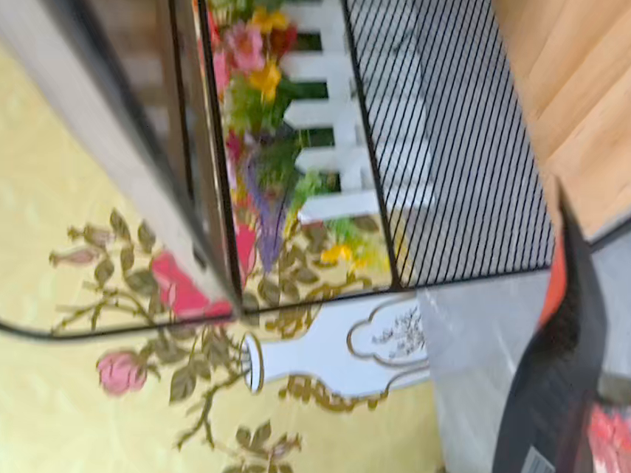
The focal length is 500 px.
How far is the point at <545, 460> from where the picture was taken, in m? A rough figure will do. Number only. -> 0.09
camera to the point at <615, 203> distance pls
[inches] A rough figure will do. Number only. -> 7
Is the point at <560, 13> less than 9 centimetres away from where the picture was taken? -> no
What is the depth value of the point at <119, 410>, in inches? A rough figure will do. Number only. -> 24
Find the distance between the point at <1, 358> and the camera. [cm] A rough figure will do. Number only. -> 61
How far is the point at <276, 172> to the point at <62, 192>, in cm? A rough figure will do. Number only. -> 31
